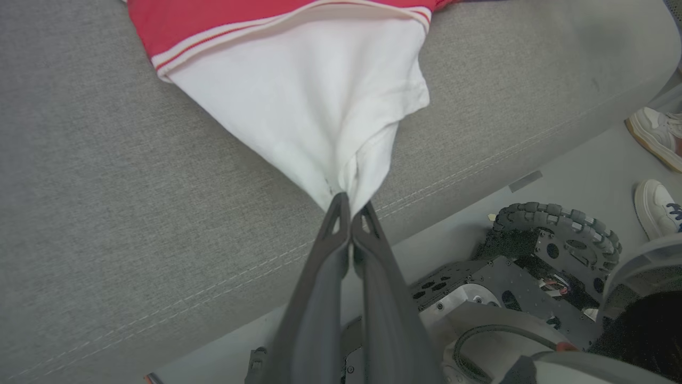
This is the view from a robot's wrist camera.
what depth is the spot at pixel column 201, row 20 at
=> 0.153 m
Please report the distance between the lens and the spot at pixel column 528, row 65.
=> 0.244 m
How far is the spot at pixel column 183, row 84 from me, looking through this camera?
=> 0.150 m
The spot at pixel column 409, row 153 is less than 0.3 m from camera, true?
=> Yes
I'd like the distance from the camera to the spot at pixel column 445, row 294.
=> 0.380 m
Which is farther out, the spot at pixel column 218, row 96 or the spot at pixel column 577, row 299?
=> The spot at pixel column 577, row 299
Between the spot at pixel column 218, row 96 and the spot at pixel column 528, row 65, how far is it?
=> 0.276 m
